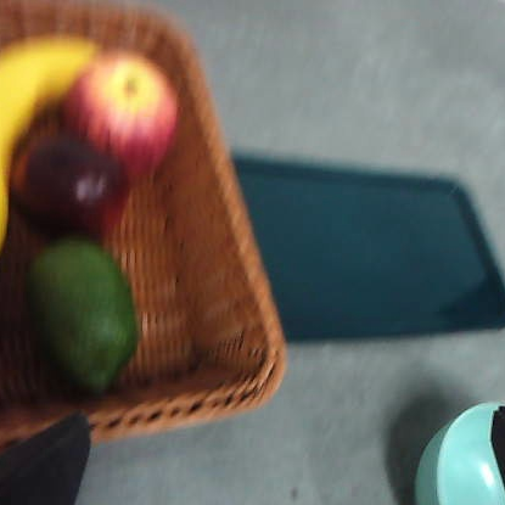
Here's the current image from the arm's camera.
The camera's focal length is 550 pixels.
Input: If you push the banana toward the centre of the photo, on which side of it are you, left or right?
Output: Left
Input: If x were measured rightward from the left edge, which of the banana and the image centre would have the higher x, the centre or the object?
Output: The centre
